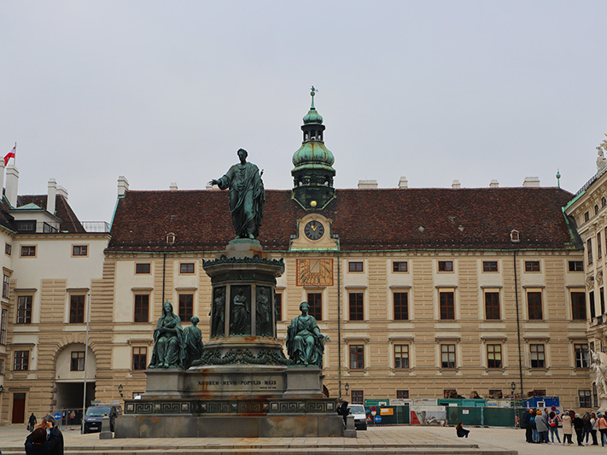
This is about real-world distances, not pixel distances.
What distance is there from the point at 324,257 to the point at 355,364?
763 centimetres

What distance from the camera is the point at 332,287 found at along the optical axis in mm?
57479

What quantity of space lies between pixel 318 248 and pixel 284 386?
119 feet

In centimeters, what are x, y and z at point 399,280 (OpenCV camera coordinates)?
(659, 365, 5745)

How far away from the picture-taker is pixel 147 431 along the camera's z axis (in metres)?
21.2

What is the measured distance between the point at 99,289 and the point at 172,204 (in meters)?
8.75

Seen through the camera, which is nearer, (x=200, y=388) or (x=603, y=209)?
(x=200, y=388)

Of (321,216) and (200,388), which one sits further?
(321,216)

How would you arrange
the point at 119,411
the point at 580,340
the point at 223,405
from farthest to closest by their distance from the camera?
the point at 580,340
the point at 119,411
the point at 223,405

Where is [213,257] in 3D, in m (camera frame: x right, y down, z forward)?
(-6.25, 2.06, 57.74)

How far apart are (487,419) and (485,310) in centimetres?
1327

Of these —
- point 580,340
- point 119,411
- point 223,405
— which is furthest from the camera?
point 580,340

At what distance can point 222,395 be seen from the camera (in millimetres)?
21575

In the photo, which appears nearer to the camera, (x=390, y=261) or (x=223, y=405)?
(x=223, y=405)

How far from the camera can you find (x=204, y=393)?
21816 mm

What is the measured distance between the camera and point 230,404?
2129 centimetres

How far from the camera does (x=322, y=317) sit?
57.2m

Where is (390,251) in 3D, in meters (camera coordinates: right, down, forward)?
(6.01, 1.65, 57.55)

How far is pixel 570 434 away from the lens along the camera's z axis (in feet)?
102

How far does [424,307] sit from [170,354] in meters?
36.9

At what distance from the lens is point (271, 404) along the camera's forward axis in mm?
21121

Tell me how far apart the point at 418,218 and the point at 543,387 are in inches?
568

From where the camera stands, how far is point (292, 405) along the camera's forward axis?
2110 centimetres
